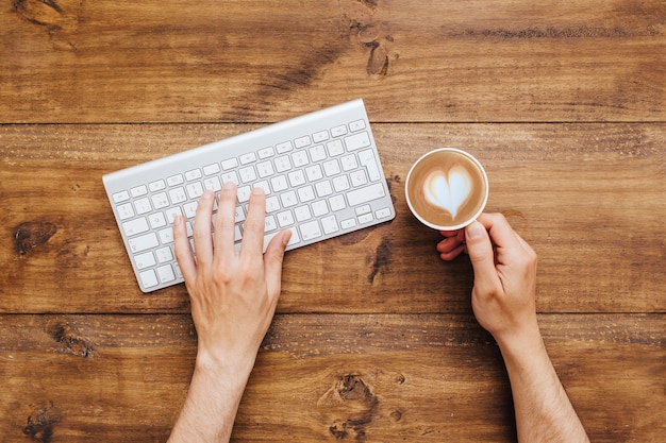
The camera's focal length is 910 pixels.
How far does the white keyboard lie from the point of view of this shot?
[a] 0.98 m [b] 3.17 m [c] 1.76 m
a
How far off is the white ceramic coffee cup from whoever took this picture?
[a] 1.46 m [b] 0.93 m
b
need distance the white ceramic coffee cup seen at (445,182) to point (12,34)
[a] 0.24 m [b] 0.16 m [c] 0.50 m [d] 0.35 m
c
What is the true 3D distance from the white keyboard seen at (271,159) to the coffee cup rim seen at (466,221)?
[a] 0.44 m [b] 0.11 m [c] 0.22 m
c
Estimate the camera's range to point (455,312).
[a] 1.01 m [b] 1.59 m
a
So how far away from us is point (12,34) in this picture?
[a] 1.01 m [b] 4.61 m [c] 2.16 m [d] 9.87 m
a
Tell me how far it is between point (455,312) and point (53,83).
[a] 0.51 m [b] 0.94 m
a
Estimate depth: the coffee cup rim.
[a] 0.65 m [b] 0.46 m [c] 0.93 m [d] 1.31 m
c
